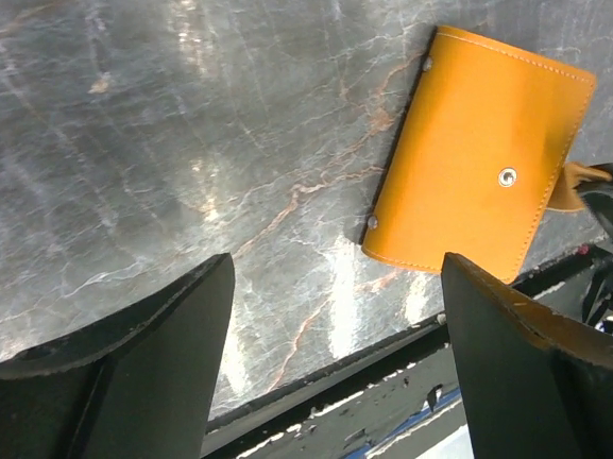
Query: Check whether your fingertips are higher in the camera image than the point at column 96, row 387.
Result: Yes.
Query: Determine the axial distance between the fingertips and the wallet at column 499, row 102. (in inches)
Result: About 2.9 inches.
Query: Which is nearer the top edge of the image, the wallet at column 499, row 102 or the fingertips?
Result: The wallet at column 499, row 102.
